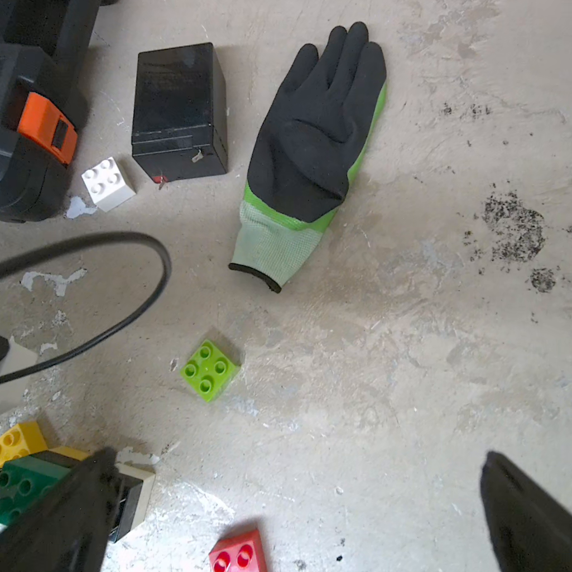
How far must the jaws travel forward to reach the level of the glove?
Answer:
10.4 inches
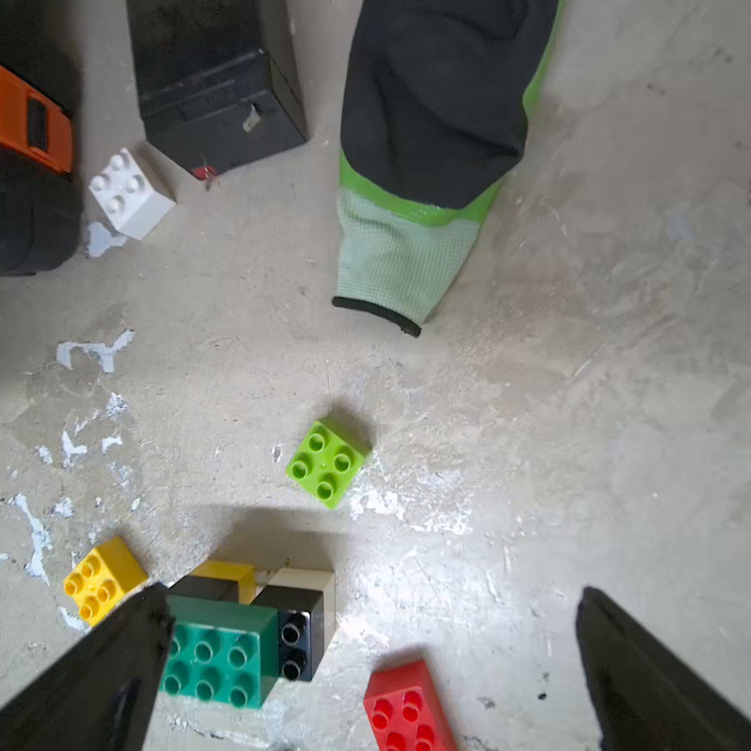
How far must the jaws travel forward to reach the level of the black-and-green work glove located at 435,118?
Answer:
6.6 inches
